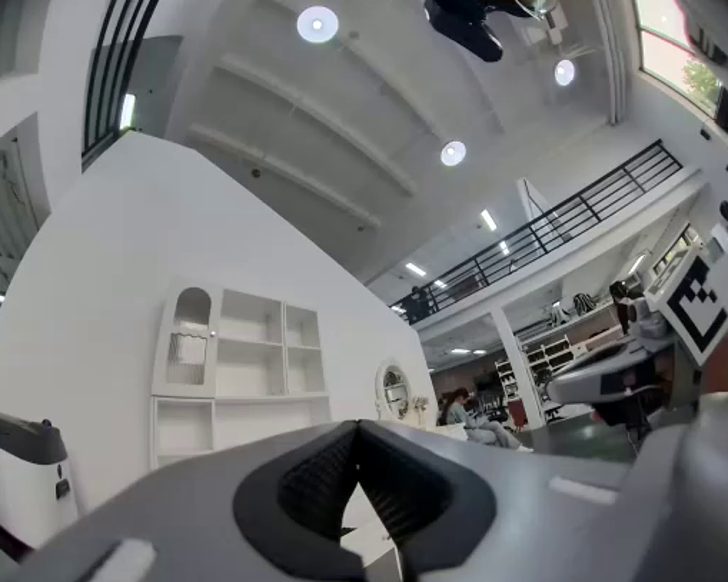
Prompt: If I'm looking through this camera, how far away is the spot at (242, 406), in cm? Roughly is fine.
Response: 108 cm

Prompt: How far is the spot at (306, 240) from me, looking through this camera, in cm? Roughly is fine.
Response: 237 cm

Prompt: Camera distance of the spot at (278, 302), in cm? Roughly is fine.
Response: 139 cm

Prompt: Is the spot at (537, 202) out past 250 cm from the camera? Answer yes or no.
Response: yes

